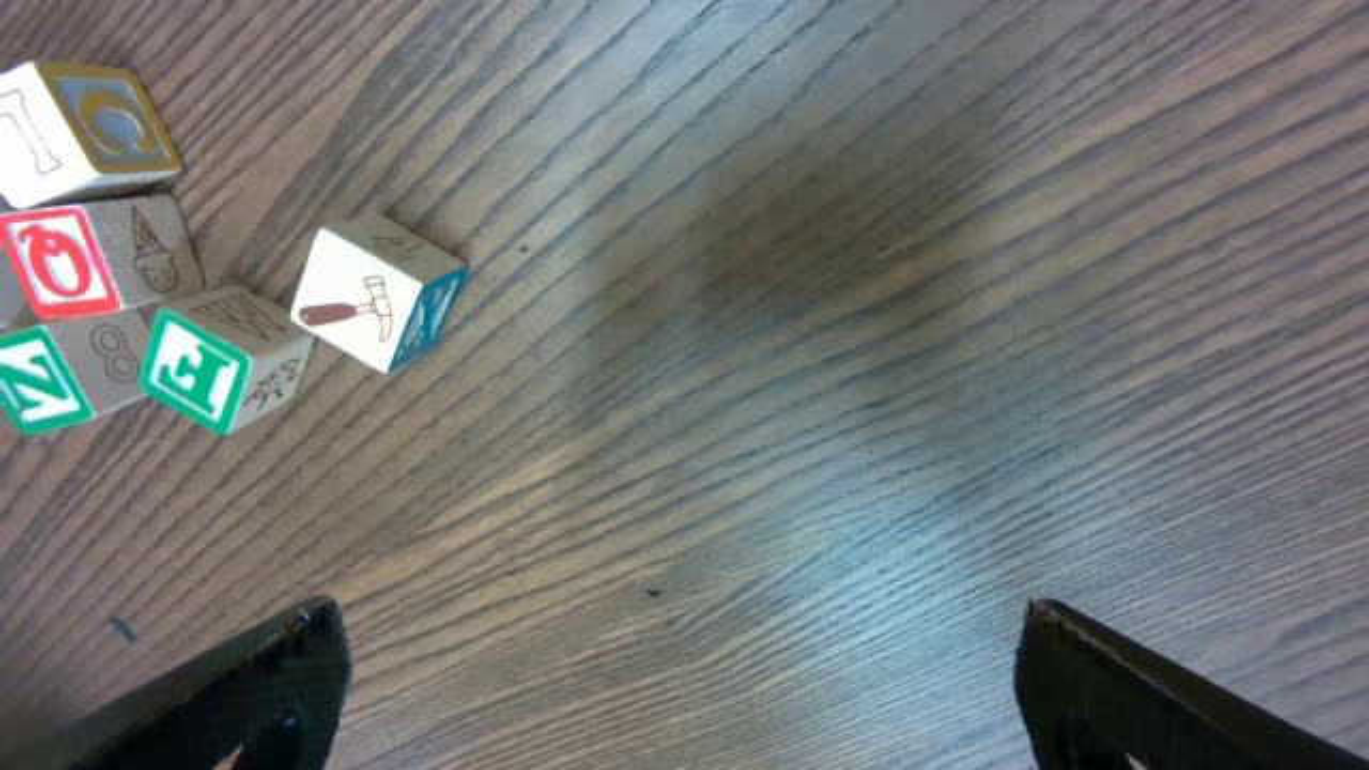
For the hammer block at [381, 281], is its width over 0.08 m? No.
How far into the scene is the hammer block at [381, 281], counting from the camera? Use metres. 0.179 m.
